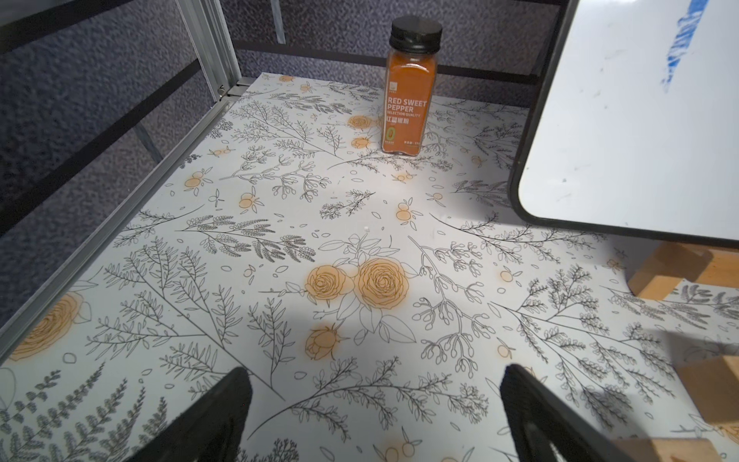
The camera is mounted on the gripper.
So how far away from us is the spot at pixel (x=272, y=369) in this picture?
Around 15.3 cm.
i need the depth for the spot at pixel (x=147, y=223)
Approximately 20.9 cm.
what's the real distance the spot at pixel (x=311, y=241) to the spot at pixel (x=346, y=32)
29.4 cm or so.
What's the depth of the spot at pixel (x=167, y=416) in this frame?
Maybe 13.8 cm.
Q: distance between the spot at pixel (x=66, y=83) and the spot at pixel (x=167, y=416)?
The distance is about 27.4 cm.
Say the depth of the spot at pixel (x=311, y=241).
It's about 21.0 cm away.
Estimate the camera's range to the spot at pixel (x=66, y=83).
The depth is 22.2 cm.
